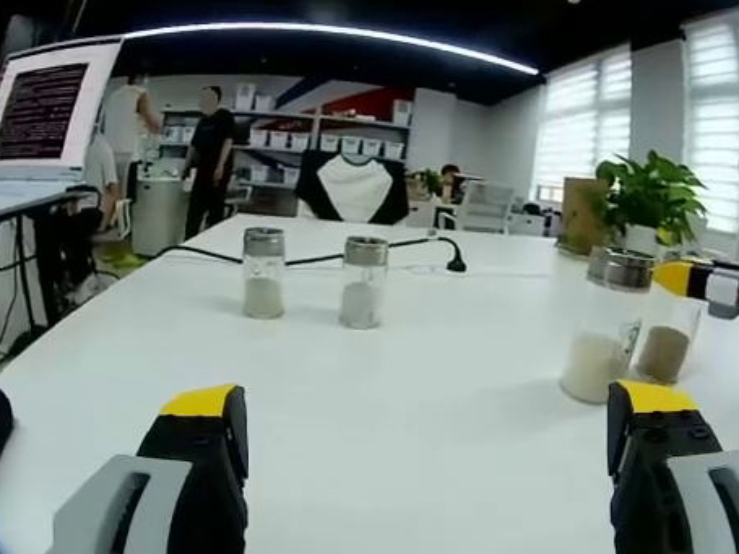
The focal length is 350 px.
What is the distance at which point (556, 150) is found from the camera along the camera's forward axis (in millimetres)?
3363

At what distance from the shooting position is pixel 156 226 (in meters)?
2.818

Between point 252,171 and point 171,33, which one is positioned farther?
point 252,171

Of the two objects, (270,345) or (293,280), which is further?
(293,280)

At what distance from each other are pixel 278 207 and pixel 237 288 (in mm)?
4582

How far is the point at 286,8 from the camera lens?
2.772 m

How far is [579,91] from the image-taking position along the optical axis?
111.71 inches

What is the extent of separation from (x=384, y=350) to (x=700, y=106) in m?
2.880

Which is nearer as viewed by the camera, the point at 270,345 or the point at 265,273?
the point at 270,345

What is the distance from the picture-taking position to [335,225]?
1.068 m

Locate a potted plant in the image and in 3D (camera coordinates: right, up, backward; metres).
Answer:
[650, 197], at (0.750, 0.199, -0.673)

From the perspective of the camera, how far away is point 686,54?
1.335 metres

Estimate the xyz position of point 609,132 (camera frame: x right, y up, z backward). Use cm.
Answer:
(226.8, 136.1, -245.6)

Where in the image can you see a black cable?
(455, 260)

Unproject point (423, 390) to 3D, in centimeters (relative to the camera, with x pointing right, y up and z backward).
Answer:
(3.8, -8.6, -24.6)

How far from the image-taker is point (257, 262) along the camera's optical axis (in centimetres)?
33.0

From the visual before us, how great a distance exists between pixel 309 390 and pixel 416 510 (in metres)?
0.121

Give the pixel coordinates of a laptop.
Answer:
(38, 112)

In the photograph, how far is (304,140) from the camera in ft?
15.394

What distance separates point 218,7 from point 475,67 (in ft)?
11.855
